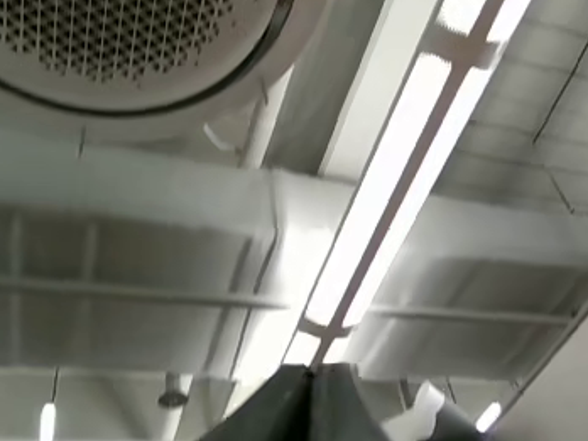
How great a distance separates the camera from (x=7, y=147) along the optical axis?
2.23m

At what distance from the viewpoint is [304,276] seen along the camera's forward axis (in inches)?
97.01

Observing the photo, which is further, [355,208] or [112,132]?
[355,208]

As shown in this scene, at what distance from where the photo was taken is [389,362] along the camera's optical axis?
294.3 cm

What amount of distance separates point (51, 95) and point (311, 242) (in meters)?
1.11

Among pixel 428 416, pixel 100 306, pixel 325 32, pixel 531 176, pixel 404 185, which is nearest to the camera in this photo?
pixel 428 416

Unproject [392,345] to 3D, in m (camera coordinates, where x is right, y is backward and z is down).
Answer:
(0.437, -2.851, 0.547)

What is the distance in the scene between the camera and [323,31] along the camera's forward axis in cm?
199.0

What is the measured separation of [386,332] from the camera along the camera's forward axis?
109.01 inches

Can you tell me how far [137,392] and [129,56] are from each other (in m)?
2.53

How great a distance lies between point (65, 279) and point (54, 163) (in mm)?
427

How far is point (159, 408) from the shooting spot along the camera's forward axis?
3626 millimetres

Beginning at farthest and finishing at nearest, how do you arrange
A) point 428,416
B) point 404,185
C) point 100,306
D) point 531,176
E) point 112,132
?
point 531,176 → point 100,306 → point 404,185 → point 112,132 → point 428,416

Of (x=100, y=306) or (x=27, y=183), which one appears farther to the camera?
(x=100, y=306)

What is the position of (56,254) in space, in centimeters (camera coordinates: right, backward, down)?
(-77.6, -231.2, 11.1)

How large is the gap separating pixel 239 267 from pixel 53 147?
0.73 meters

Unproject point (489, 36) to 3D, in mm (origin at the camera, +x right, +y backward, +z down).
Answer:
(457, -1481, -434)

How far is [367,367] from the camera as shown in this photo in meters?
2.97

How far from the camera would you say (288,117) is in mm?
2248

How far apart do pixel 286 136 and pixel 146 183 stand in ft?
1.62

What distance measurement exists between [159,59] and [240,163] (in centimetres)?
98.9

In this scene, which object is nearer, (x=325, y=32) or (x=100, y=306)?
(x=325, y=32)

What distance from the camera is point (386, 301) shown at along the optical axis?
260.9 centimetres
